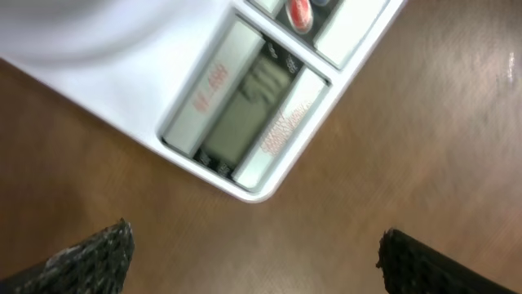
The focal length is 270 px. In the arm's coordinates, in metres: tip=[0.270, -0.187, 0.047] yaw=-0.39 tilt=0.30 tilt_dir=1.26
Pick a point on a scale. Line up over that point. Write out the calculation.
Scale: at (218, 84)
Going straight down, the gripper lands at: (262, 201)
Error right in the picture ≈ -0.020 m
Error up in the picture ≈ 0.058 m
Picture right, in the arm's axes = (cos(yaw), sin(yaw)) = (cos(-0.39), sin(-0.39)) = (0.925, -0.380)
Picture up, in the arm's axes = (-sin(yaw), cos(yaw)) = (0.380, 0.925)
Move = error right · picture right + error up · picture up = -0.020 · (0.925, -0.380) + 0.058 · (0.380, 0.925) = (0.004, 0.061) m
New position = tip + move = (0.270, -0.187) + (0.004, 0.061) = (0.274, -0.126) m
Distance to move = √(0.004² + 0.061²) = 0.061 m
Lined up before moving (within 0.02 m)? 0.061 ≥ 0.02, so no
